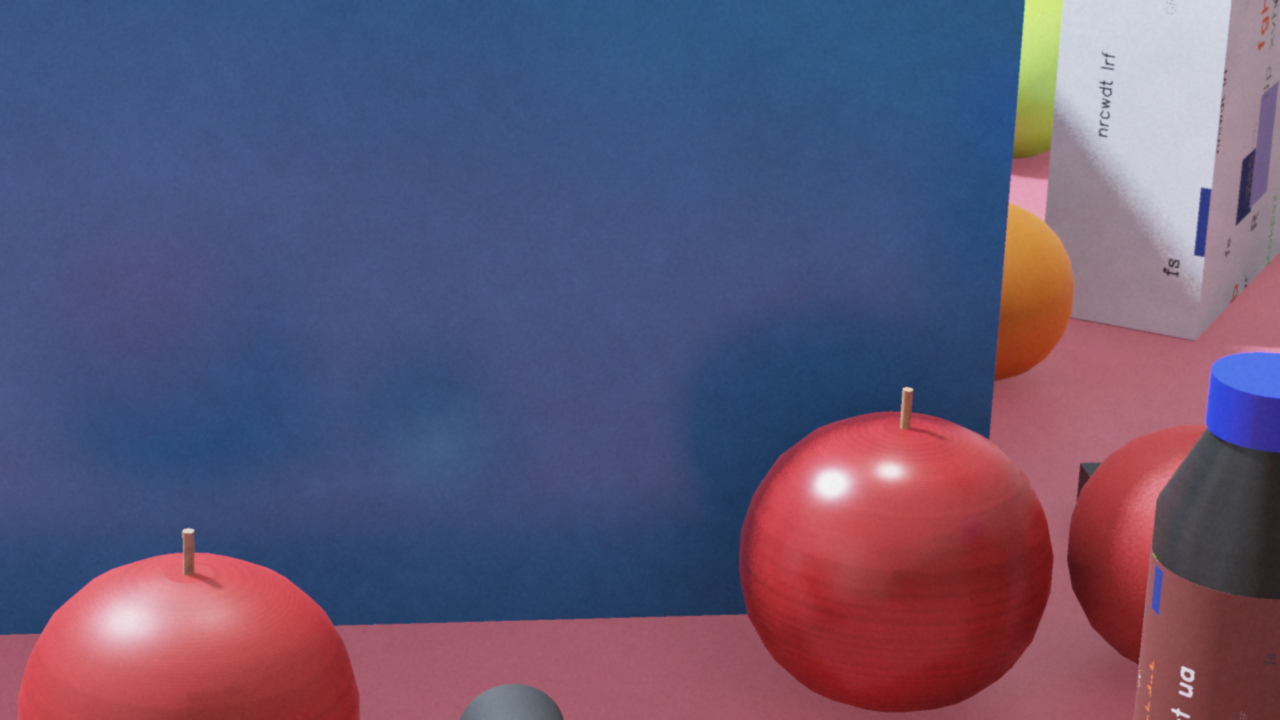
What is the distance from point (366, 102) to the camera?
2.729ft

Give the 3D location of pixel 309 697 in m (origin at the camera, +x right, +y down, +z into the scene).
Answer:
(-0.072, 0.073, 0.729)

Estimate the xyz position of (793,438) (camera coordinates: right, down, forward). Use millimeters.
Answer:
(40, 21, 882)

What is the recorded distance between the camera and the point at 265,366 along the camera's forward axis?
0.852 metres

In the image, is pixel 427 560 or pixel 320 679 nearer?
pixel 320 679

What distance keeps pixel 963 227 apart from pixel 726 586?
0.379 feet

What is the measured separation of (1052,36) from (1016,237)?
236mm

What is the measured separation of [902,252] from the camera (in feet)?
2.846

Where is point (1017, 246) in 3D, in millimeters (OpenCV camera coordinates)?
(117, -35, 1041)

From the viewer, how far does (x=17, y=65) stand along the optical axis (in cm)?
81.5

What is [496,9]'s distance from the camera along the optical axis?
0.828 m

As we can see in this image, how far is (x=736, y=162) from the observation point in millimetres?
852

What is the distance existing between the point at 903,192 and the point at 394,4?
14.1cm

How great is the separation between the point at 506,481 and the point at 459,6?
0.128 meters

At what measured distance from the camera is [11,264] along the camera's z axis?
32.79 inches

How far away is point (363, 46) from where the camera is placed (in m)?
0.827

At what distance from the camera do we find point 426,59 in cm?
83.0

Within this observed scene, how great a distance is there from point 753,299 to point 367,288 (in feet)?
0.327

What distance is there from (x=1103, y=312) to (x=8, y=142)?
1.423 ft

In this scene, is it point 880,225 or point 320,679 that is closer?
point 320,679
